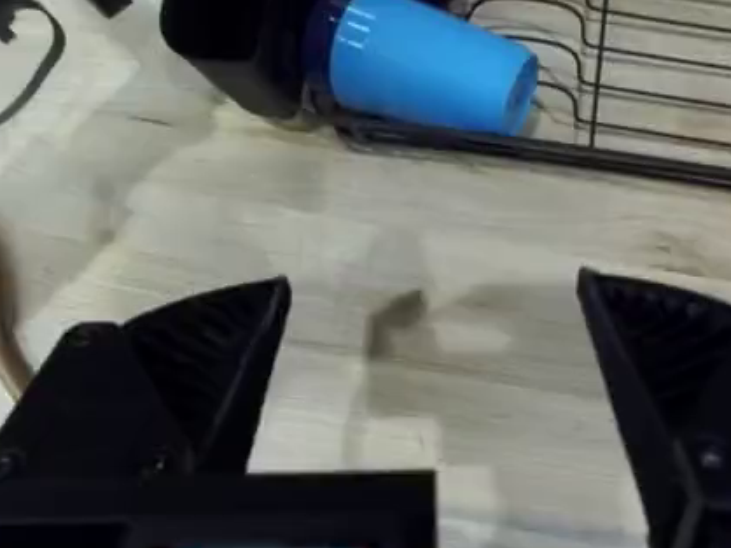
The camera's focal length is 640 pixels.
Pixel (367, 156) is 0.0 cm above the table.
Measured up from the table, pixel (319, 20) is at 9.5 cm.
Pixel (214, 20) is 8.5 cm above the table.
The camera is 43.2 cm above the table.
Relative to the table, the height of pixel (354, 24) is 9.9 cm.
